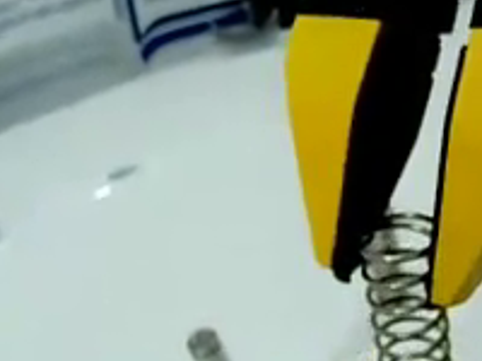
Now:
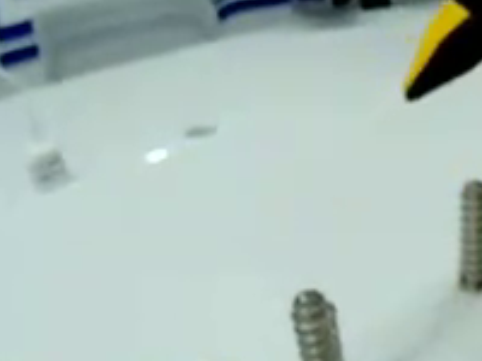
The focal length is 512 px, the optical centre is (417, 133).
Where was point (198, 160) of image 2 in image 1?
[126, 203]
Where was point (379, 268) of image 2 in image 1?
[306, 293]
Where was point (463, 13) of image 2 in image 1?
moved
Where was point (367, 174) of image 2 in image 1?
[291, 197]
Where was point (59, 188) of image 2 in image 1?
out of view
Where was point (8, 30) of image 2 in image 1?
out of view
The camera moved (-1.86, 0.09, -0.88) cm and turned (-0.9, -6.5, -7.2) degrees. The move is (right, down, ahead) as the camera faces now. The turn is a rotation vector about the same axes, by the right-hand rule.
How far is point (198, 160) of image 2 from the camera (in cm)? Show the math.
Same point in image 1: (126, 203)
Lens distortion: too large to triangulate
Depth: about 43.0 cm
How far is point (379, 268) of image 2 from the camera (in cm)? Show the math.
Same point in image 1: (306, 293)
Lens distortion: too large to triangulate
Depth: about 27.5 cm
